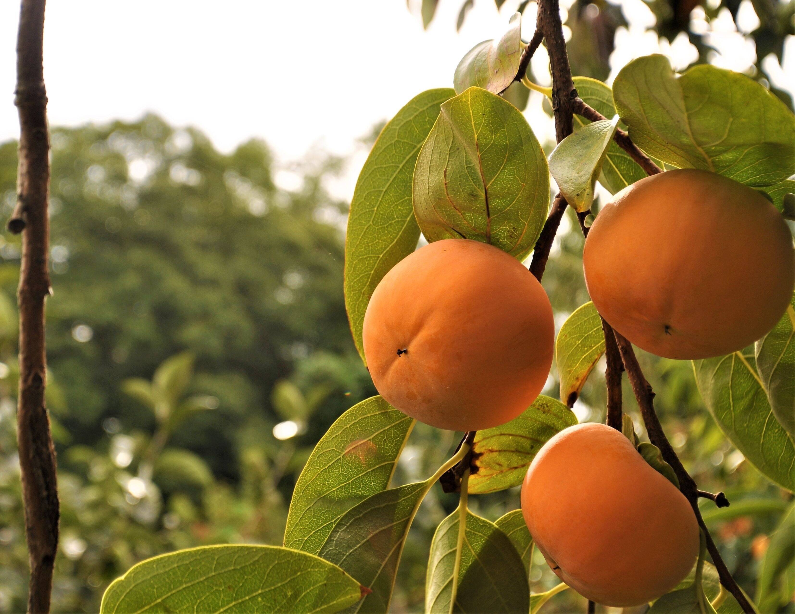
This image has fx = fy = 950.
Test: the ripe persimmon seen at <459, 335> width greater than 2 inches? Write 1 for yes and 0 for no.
1
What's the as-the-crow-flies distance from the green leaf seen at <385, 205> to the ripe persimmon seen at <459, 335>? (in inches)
3.9
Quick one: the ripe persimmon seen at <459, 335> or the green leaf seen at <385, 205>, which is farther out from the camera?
green leaf
